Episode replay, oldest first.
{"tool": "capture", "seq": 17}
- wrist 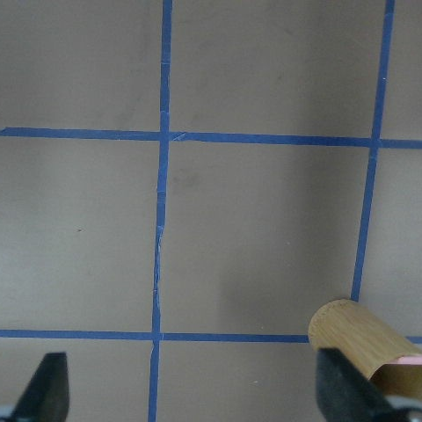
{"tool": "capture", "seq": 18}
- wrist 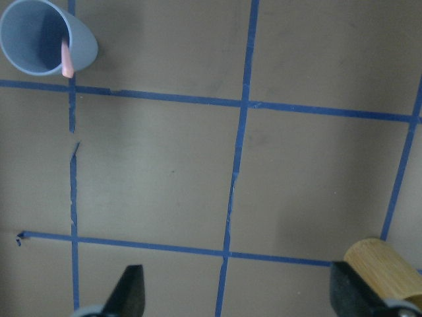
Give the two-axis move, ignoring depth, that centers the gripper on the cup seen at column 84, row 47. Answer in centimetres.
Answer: Left by 16.4 centimeters / up by 16.5 centimeters.
